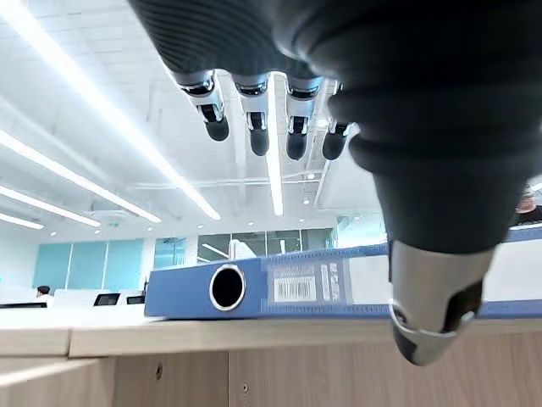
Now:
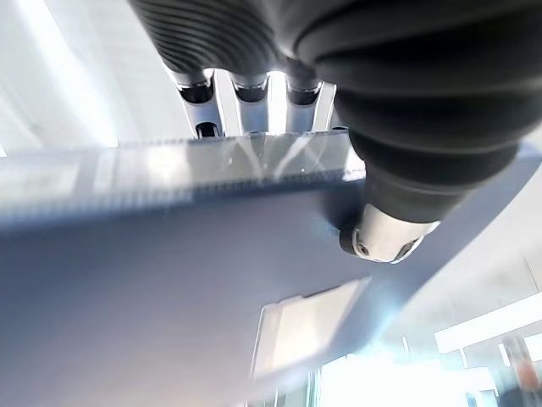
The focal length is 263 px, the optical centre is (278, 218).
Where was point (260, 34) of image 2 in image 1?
on the gripper
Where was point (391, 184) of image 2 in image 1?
on the gripper
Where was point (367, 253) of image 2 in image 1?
on the gripper
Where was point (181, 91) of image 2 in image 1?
on the gripper
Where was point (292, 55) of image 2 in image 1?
on the gripper
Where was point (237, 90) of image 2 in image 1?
on the gripper
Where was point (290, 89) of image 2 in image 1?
on the gripper
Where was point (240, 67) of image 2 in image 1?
on the gripper
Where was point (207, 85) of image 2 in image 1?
on the gripper
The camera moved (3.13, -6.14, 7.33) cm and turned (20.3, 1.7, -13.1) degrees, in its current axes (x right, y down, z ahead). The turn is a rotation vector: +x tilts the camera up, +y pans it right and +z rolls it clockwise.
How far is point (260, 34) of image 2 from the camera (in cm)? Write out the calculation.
Same point in image 1: it moves with the camera, so can't triangulate
Depth by eye: about 6.9 cm
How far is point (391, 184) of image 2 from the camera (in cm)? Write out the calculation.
Same point in image 1: it moves with the camera, so can't triangulate
Depth by eye: about 7.1 cm
